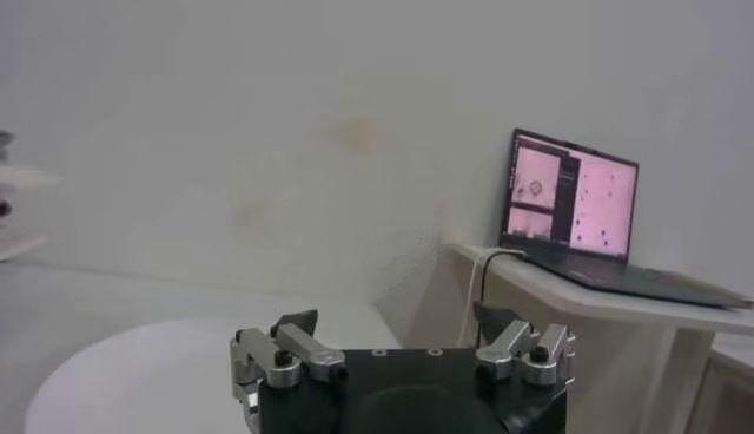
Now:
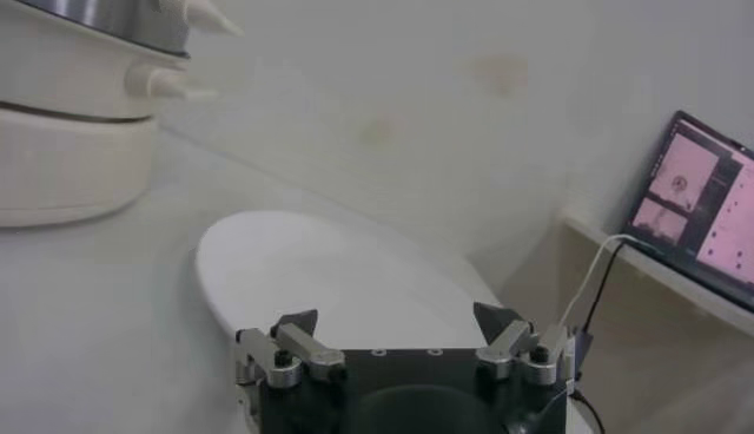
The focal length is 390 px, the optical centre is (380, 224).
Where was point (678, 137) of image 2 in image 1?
[521, 150]
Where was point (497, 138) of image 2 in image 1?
[367, 190]
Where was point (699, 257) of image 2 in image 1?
[571, 245]
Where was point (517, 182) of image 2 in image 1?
[397, 222]
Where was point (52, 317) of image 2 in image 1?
out of view
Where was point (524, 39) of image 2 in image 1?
[364, 101]
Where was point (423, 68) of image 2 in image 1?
[280, 147]
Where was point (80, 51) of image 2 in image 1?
out of view
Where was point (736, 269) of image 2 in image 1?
[605, 246]
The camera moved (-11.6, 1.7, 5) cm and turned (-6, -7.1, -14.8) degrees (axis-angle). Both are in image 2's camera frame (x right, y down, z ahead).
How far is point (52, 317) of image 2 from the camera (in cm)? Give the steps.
Same point in image 1: out of view, so can't triangulate
Depth ≈ 22.0 cm
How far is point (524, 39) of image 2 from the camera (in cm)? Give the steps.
Same point in image 1: (364, 101)
Lens distortion: small
Corrected for the turn = (364, 101) rotated by (6, 7.1, 14.8) degrees = (451, 60)
Shift in x = 451 - 524 = -73 px
Pixels from centre = 451 - 380 = 71 px
Depth = (focal length × move right - pixels from centre × move ahead) / shift = (390 × (-11.6) - 71 × 5) / (-73) = (-4524 - 355) / (-73) = -4879 / (-73) = 66.8 cm
